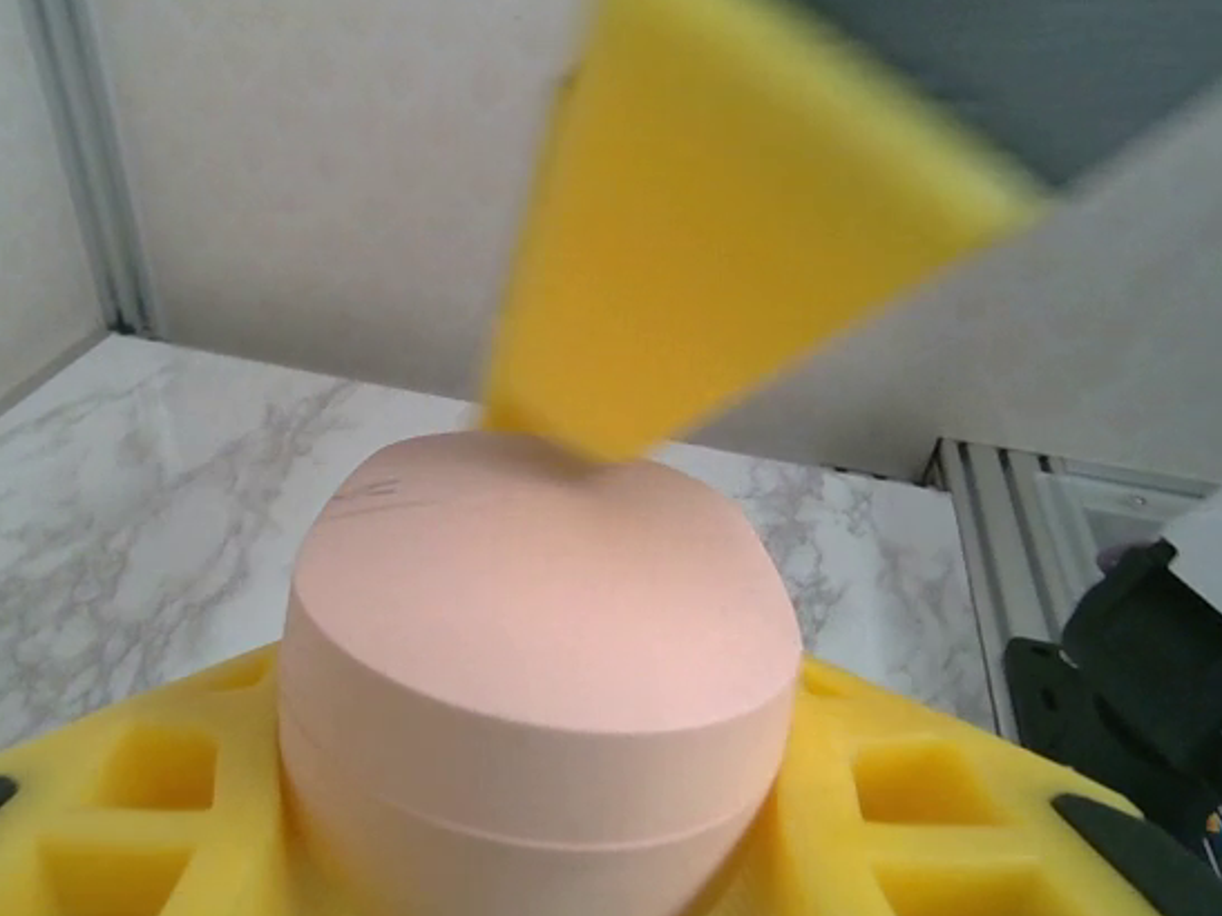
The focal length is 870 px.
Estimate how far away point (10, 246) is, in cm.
69.2
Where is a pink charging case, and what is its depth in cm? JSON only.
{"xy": [539, 660], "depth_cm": 5.3}
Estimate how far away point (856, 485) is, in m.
0.634
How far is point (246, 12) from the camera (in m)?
0.651
